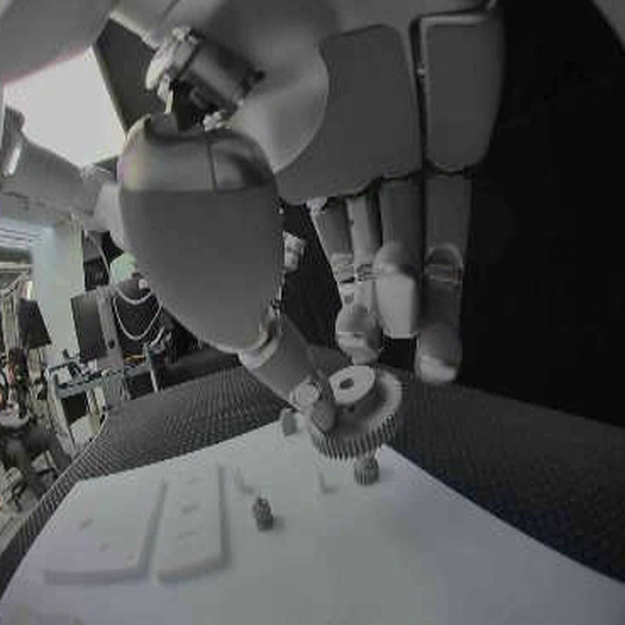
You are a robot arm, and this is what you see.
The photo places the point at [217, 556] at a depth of 4.3 inches.
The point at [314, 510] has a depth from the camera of 5.8 inches.
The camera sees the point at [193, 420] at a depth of 13.8 inches.
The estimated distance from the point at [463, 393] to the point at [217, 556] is 12.2 inches.
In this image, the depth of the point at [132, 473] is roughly 8.1 inches.
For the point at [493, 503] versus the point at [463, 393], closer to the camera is the point at [493, 503].
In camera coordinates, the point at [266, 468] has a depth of 8.2 inches.
